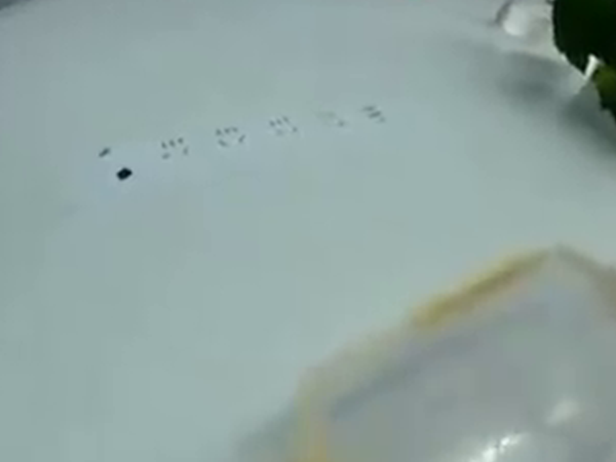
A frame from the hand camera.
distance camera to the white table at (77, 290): 21.7 centimetres
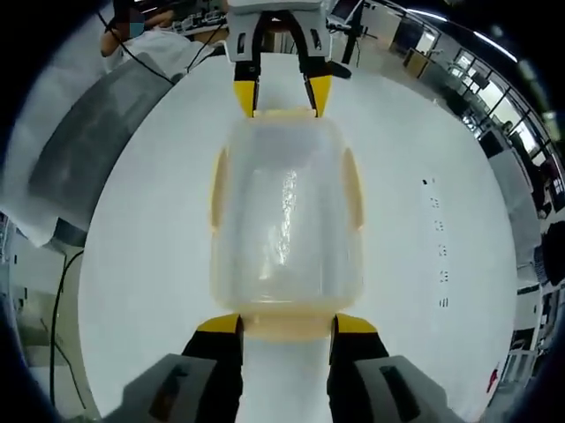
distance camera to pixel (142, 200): 21.5 centimetres
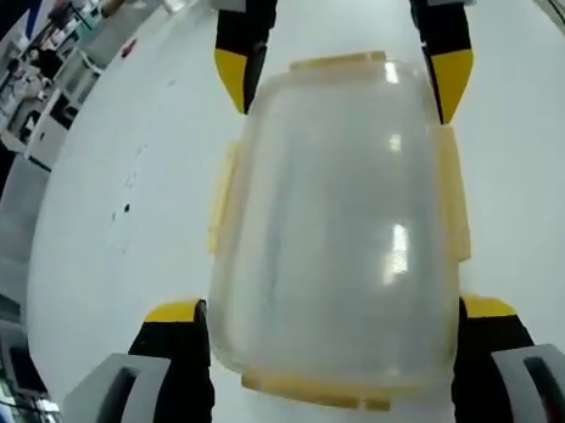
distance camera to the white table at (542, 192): 11.7 centimetres
